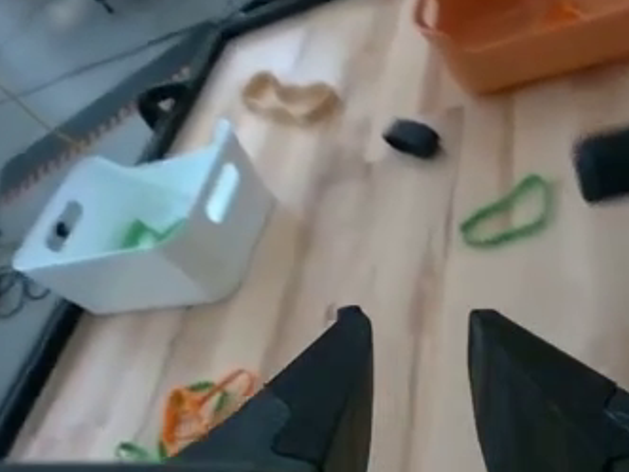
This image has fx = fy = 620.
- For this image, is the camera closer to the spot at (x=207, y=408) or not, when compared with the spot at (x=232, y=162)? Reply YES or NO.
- YES
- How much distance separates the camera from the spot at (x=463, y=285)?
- 15.3 inches
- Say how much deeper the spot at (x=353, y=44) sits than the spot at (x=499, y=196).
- 9.8 inches
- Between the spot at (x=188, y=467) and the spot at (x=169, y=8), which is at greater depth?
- the spot at (x=169, y=8)
